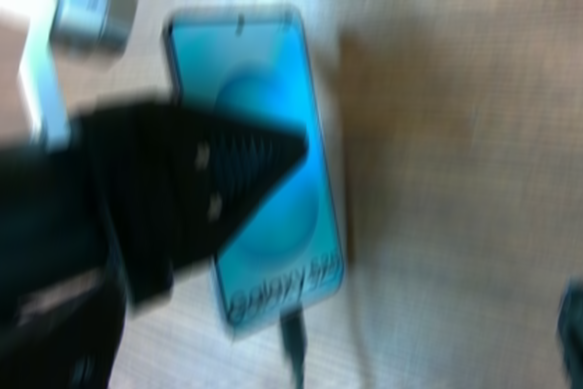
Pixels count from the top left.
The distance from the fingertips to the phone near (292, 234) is thirteen centimetres.
